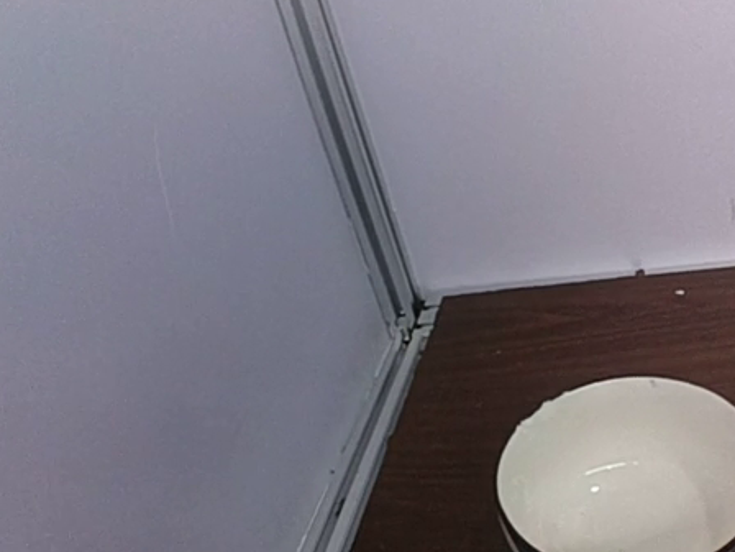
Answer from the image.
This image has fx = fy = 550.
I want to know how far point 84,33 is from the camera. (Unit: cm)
about 23.1 cm
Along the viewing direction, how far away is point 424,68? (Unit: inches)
about 17.0 in
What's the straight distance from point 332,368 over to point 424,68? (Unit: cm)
about 25.1 cm
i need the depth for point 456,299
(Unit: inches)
about 19.1 in
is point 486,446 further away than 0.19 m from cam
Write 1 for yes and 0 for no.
1
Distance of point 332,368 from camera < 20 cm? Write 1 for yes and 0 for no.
0
